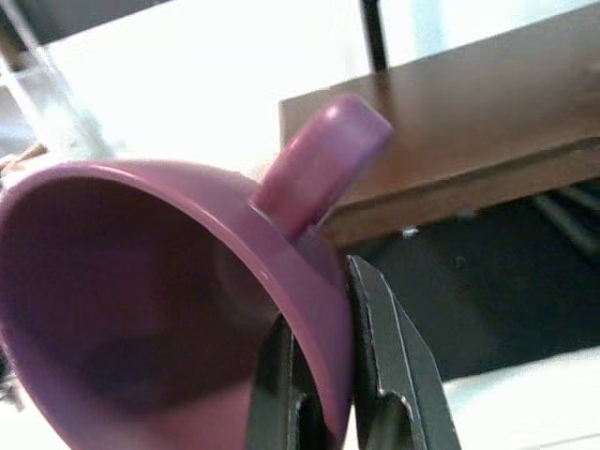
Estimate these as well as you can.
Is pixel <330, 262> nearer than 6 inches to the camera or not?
Yes.
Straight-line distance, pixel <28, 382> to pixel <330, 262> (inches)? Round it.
3 inches.
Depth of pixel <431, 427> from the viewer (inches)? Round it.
2 inches.
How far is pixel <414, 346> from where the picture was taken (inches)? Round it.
3 inches.
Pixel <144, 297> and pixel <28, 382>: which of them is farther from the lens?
Pixel <144, 297>.
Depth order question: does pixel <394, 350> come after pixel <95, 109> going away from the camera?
No.
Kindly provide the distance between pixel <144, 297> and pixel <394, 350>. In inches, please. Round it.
3 inches.
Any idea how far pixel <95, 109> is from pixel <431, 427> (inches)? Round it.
49 inches.
